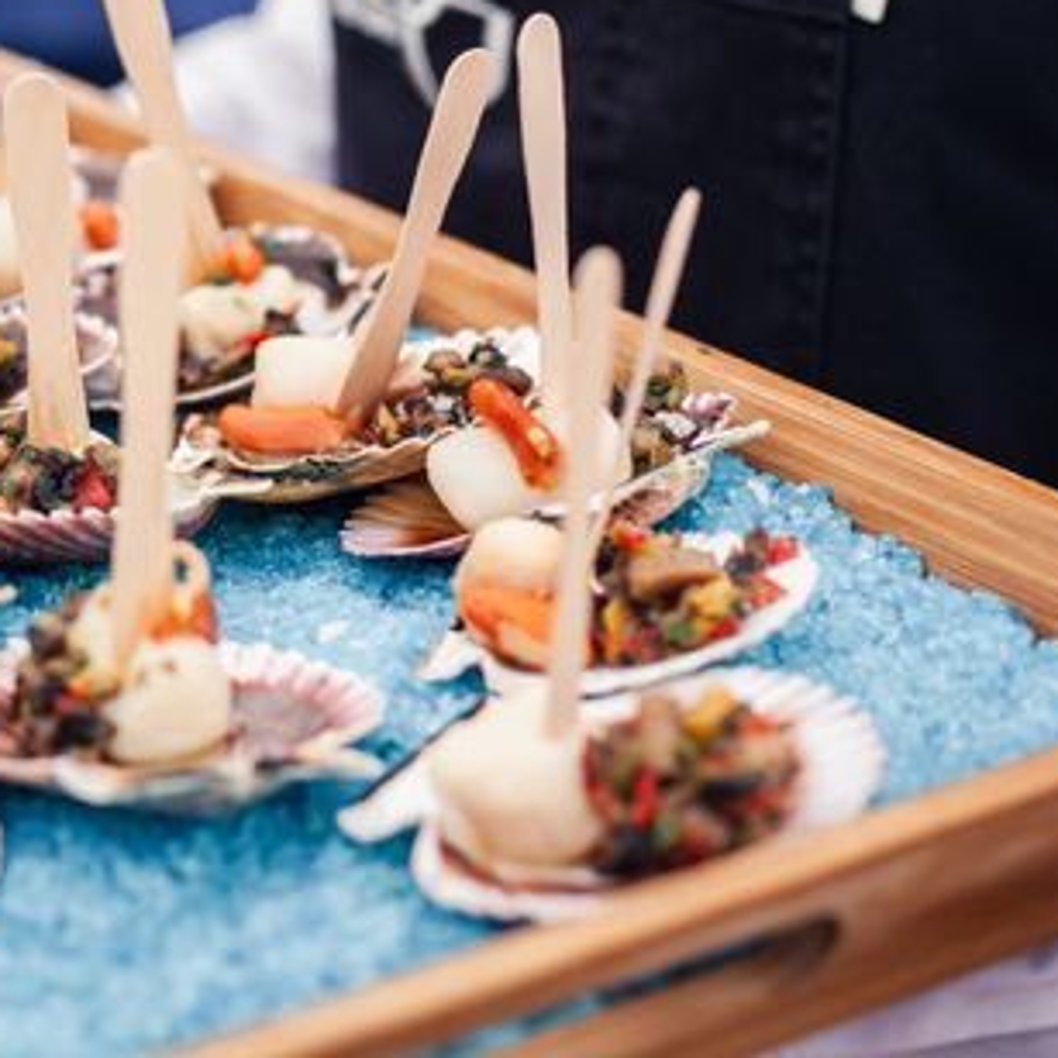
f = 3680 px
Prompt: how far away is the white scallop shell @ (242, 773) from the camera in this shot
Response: 58.1 cm.

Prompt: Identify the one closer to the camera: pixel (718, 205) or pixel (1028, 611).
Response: Pixel (1028, 611).

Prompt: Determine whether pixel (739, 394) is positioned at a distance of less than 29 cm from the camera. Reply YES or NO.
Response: NO.

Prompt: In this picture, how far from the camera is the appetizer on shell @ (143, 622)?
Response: 60.6 cm.

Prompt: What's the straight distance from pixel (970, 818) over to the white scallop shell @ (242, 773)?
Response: 11.2 cm.

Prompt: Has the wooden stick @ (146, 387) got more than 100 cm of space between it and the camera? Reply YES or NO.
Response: NO.

